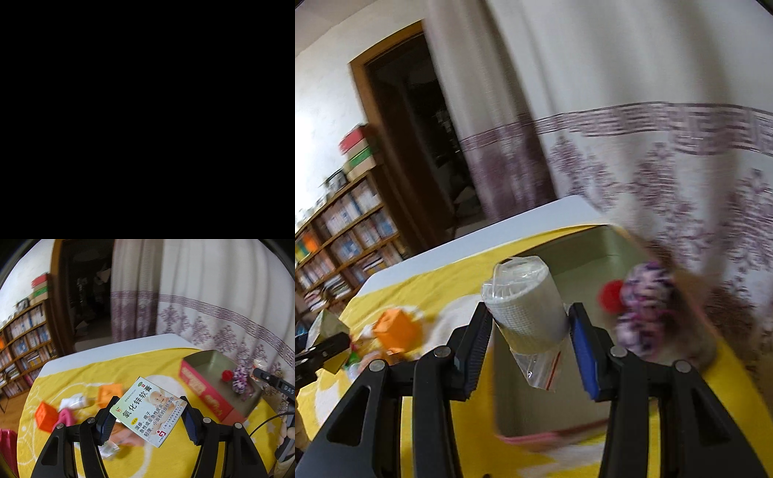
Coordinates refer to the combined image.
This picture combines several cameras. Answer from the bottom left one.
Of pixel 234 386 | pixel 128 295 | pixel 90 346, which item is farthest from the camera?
pixel 90 346

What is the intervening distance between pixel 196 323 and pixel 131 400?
0.52 meters

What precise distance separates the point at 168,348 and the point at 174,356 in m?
0.06

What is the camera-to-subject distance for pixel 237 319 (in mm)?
343

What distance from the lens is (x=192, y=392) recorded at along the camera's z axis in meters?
0.29

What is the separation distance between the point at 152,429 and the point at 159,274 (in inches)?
30.97

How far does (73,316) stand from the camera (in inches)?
99.60

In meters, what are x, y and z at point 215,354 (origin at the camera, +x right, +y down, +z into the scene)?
(0.250, -0.053, 0.371)

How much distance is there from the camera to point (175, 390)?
0.30m

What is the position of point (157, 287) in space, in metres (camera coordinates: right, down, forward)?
(0.052, -0.517, 0.584)

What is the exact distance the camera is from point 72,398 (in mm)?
241

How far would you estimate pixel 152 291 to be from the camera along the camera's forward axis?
0.59m

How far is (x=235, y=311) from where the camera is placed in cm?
32.8

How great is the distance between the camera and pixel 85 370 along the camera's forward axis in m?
0.37

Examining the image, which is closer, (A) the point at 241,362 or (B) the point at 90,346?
(A) the point at 241,362

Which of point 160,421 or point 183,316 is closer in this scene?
point 160,421

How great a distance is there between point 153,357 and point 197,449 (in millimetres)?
342
